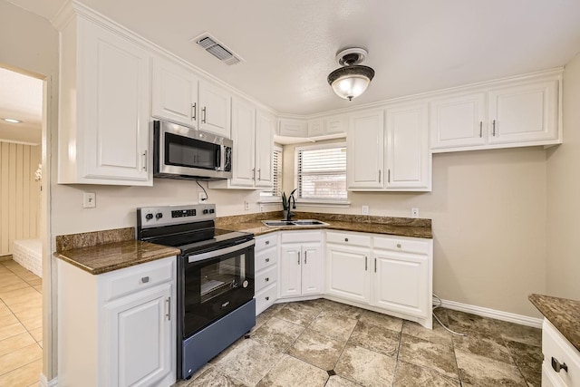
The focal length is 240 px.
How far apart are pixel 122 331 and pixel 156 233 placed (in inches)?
32.9

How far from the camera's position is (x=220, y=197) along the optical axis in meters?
2.83

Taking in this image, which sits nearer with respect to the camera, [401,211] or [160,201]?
[160,201]

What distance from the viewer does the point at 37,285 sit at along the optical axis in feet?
11.2

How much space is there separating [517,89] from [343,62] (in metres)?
1.73

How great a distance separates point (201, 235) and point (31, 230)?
17.8 ft

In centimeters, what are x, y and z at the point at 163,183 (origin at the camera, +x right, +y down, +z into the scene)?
(-117, -9, 225)

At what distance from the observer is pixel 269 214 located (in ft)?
11.8

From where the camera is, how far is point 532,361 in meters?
1.90

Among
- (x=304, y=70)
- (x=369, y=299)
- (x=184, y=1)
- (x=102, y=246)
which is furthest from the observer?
(x=369, y=299)

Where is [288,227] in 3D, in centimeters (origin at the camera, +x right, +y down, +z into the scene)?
(-2, 39, 283)

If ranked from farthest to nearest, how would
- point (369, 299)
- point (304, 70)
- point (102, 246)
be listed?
point (369, 299)
point (304, 70)
point (102, 246)

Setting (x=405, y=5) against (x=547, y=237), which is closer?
(x=405, y=5)

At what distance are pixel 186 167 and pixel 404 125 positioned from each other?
2.37 m

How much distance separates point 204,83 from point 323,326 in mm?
2607

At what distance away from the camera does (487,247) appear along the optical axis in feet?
8.59

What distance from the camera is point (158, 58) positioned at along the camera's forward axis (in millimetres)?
1917

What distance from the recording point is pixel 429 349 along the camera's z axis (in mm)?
2055

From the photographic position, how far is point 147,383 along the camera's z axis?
1.47 meters

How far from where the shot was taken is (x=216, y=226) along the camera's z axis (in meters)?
2.75

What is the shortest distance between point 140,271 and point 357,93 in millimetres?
2005

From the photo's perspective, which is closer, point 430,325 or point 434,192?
point 430,325

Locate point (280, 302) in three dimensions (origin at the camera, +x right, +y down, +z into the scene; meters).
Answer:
(-0.11, 1.28, 2.86)
